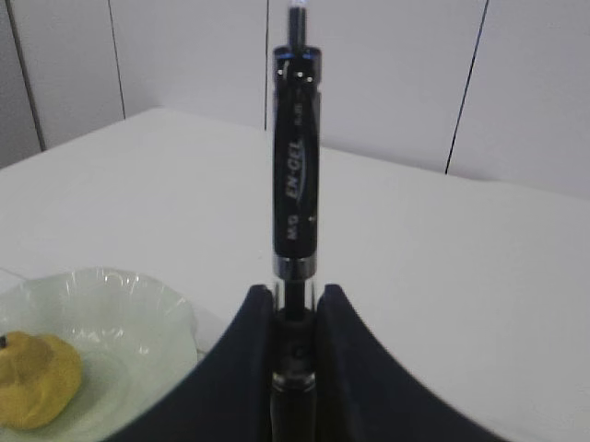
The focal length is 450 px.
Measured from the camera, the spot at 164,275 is 22.4 in away.
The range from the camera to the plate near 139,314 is 18.4 in.
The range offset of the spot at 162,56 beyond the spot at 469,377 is 24.9 in.
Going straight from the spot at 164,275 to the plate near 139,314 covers 4.1 in.
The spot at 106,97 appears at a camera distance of 48.7 in.
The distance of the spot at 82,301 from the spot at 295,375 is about 16.9 in.
